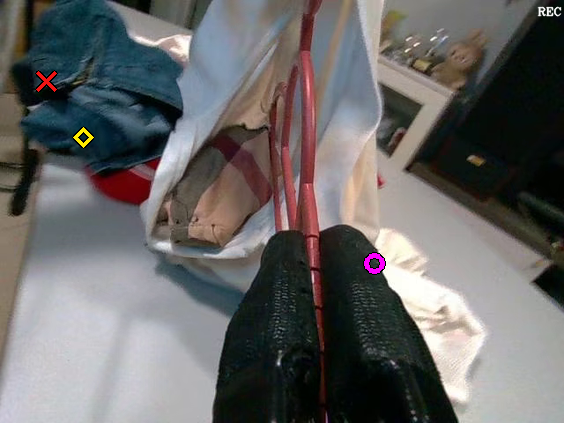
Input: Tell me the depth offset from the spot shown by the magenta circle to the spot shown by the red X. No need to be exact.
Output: About 27 cm
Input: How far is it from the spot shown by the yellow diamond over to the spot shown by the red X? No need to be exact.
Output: About 9 cm
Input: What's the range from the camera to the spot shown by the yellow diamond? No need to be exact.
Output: About 31 cm
